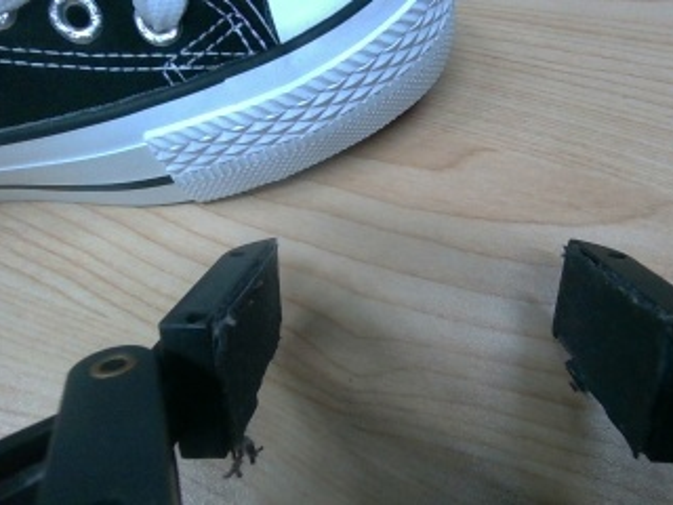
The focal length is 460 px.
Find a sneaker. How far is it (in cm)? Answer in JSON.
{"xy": [150, 102], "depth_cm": 10.3}
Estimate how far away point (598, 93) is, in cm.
14.6
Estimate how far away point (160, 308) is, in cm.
11.6
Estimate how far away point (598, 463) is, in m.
0.09
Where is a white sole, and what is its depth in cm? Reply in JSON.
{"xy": [236, 135], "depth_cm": 10.9}
